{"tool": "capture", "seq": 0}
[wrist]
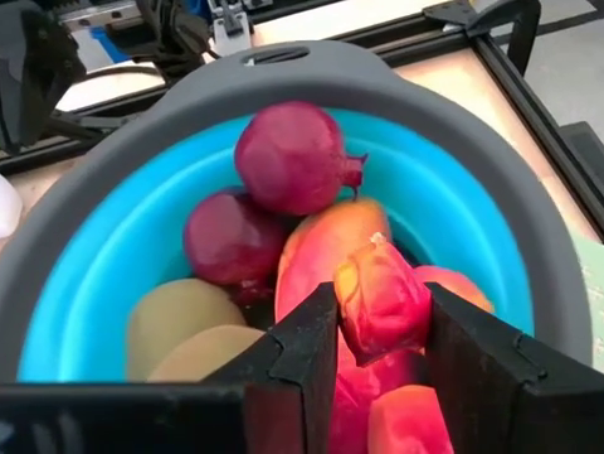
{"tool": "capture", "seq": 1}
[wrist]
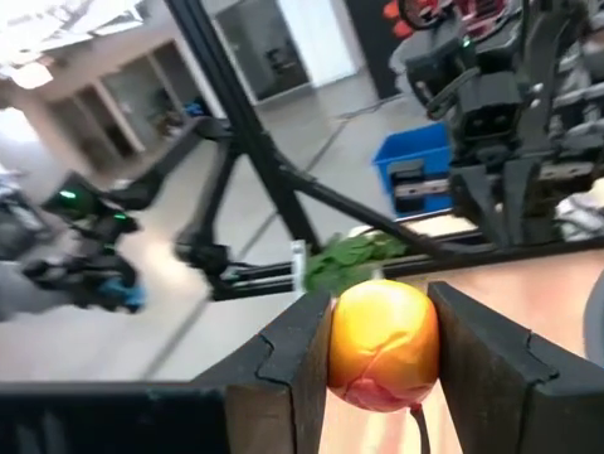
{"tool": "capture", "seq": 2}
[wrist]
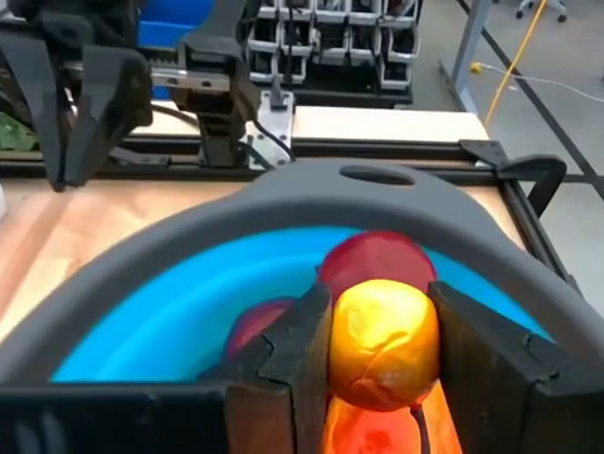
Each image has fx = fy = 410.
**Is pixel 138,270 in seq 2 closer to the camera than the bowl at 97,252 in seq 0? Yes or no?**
yes

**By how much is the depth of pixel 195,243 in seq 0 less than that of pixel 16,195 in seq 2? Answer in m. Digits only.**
0.324

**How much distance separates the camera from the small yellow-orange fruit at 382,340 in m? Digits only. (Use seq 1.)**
0.086

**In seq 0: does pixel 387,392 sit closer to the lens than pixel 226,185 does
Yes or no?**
yes

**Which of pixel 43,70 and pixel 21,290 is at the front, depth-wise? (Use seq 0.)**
pixel 21,290

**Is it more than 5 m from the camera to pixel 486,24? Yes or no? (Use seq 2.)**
no

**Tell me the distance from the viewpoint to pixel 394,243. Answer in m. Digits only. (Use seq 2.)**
0.144

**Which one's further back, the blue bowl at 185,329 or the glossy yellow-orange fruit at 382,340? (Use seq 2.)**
blue bowl

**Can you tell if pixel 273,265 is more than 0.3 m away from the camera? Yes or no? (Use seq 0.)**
no

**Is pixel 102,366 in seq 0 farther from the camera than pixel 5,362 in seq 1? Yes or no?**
no

